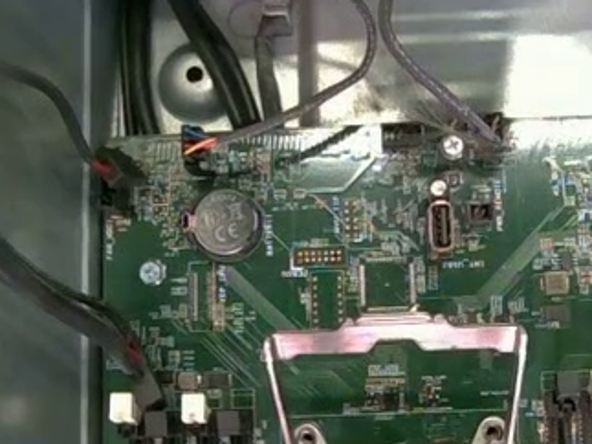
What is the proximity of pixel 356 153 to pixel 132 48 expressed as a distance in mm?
89

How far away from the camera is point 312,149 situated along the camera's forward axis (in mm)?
231

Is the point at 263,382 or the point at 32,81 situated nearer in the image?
the point at 32,81

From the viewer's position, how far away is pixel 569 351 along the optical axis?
8.20 inches

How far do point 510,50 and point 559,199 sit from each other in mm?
57

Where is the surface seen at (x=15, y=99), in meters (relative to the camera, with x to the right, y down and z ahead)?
(-0.071, -0.031, 0.195)

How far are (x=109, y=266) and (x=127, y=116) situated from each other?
0.182 ft

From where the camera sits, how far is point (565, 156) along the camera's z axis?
0.219m

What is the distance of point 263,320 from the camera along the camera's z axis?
0.223m

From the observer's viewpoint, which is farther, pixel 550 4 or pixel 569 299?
pixel 550 4

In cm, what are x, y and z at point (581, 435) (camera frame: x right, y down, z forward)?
(8.3, 6.2, 20.0)

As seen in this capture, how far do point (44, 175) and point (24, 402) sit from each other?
62 millimetres

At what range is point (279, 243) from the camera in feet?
0.745

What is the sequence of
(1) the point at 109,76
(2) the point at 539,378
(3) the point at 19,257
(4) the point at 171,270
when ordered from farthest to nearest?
(1) the point at 109,76
(4) the point at 171,270
(2) the point at 539,378
(3) the point at 19,257

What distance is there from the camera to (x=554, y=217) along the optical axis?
0.217m

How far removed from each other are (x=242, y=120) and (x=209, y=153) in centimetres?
2.0

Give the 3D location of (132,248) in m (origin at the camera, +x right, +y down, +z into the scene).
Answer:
(-0.050, 0.009, 0.233)

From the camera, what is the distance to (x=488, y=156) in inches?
8.76

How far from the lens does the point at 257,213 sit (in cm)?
22.5

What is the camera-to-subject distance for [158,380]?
208 millimetres

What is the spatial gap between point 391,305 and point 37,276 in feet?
0.335

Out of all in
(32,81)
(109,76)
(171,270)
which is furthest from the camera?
(109,76)

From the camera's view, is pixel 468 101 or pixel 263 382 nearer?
pixel 263 382
